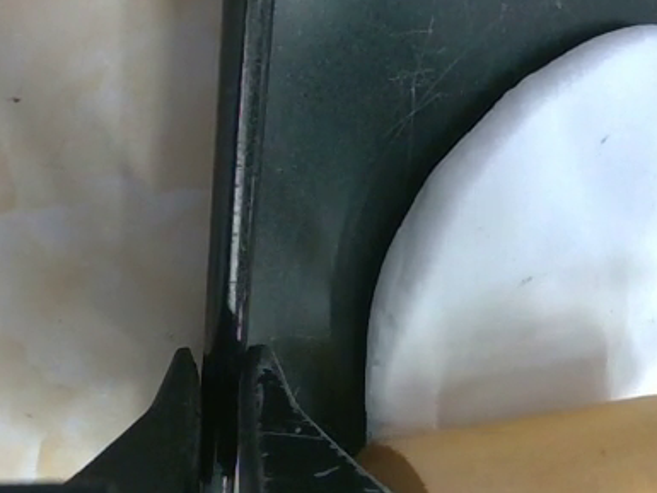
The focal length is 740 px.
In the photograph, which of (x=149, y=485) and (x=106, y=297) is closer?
(x=149, y=485)

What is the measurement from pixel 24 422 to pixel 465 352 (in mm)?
99

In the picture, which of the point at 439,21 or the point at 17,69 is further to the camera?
the point at 439,21

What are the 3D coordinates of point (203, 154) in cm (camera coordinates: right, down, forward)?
(-2.4, -1.7, 13.7)

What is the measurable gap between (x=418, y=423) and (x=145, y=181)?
0.295ft

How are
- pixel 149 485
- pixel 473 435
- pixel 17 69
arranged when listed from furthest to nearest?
1. pixel 473 435
2. pixel 17 69
3. pixel 149 485

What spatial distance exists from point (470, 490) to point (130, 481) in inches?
4.10

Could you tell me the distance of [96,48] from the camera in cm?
12.0

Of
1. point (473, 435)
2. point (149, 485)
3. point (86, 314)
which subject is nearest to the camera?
point (149, 485)

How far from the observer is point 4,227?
122 mm

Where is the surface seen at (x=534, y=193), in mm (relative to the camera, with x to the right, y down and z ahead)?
(44, -11, 167)

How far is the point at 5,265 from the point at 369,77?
0.256 feet

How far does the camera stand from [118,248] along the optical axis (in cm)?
13.5

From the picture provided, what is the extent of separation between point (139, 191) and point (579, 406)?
0.444 feet

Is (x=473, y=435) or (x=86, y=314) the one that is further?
(x=473, y=435)

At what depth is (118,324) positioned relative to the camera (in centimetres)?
14.1

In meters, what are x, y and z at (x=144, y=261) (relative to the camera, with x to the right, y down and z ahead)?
(-0.036, 0.003, 0.139)

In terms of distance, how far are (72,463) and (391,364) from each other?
0.239 feet

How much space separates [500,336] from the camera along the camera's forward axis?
180 mm

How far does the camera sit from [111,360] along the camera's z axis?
14.3 cm

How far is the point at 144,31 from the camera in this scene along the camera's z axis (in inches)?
4.85

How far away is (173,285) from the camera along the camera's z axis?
0.472ft

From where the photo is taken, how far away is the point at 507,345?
0.598 ft
